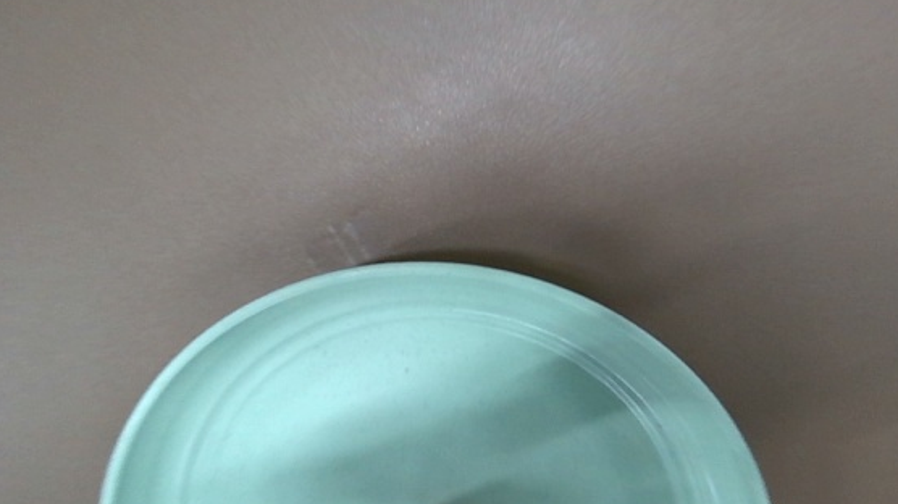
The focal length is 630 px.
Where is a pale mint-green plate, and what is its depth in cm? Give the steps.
Location: (369, 399)
Opposite edges: (105, 482), (761, 482)
Size in pixels = 761 − 105 = 656 px
True size ≈ 18.4 cm
Distance from the camera = focal length × true size ÷ size in pixels = 630 × 18.4 ÷ 656 = 17.7 cm
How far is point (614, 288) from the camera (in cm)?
18.4
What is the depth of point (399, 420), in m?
0.191
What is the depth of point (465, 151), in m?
0.176
